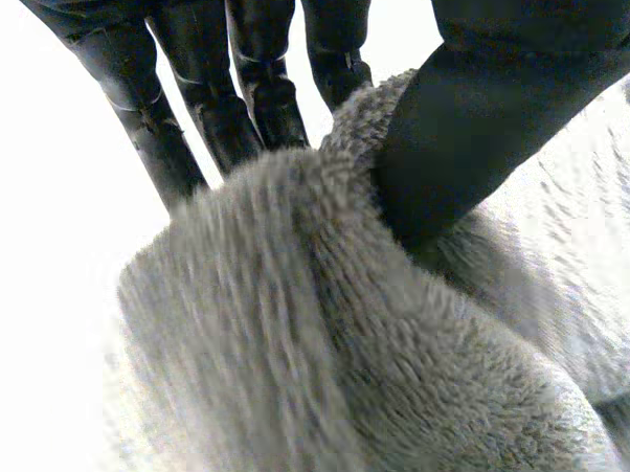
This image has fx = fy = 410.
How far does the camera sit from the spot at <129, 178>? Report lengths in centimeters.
64.1 centimeters
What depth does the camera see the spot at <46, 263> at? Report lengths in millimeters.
635 millimeters
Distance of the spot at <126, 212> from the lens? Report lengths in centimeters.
65.2 centimeters
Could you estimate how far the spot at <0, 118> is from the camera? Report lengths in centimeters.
56.5 centimeters
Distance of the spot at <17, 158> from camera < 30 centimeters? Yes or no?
no
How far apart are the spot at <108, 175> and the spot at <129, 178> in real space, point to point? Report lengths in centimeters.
2.9 centimeters
